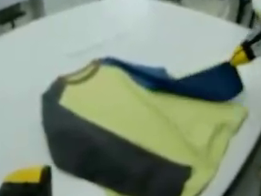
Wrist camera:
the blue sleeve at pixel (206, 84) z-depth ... 42.0 cm.
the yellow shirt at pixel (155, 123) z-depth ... 38.7 cm.
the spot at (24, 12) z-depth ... 265.5 cm.
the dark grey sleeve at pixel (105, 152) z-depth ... 33.7 cm.
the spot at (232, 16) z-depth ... 212.8 cm.
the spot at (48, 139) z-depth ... 35.6 cm.
